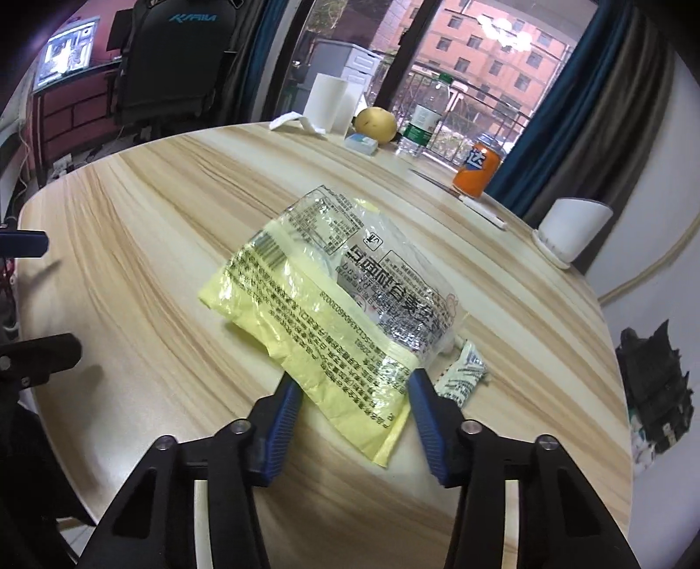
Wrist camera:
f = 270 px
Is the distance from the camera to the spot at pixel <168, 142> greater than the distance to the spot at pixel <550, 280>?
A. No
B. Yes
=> A. No
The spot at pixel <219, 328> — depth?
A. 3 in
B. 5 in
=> B. 5 in
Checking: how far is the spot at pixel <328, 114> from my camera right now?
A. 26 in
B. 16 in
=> B. 16 in
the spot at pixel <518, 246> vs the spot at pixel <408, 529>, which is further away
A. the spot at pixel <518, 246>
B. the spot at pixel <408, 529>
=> A. the spot at pixel <518, 246>
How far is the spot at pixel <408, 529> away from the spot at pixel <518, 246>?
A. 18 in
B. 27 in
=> A. 18 in
